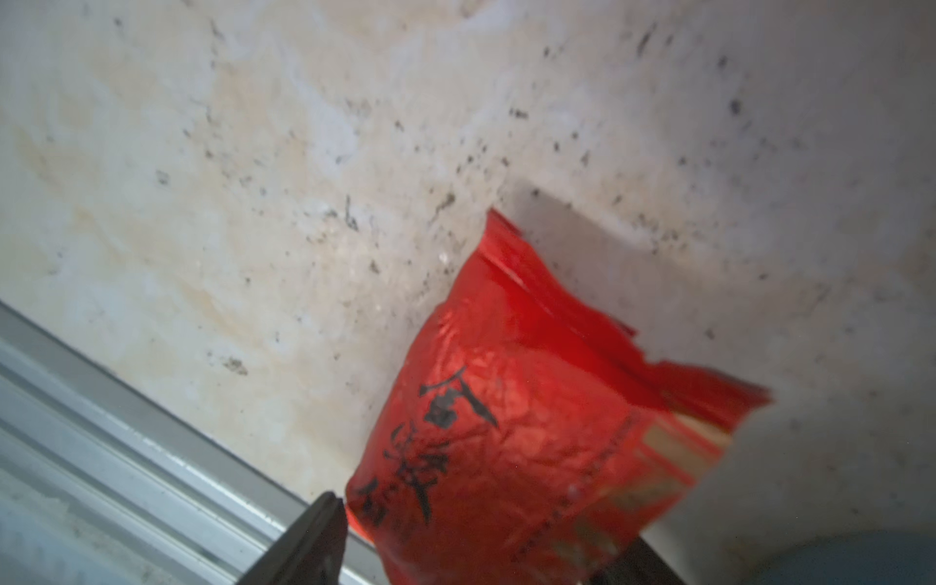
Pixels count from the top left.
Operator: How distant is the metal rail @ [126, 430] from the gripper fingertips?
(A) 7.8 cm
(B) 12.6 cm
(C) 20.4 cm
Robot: (B)
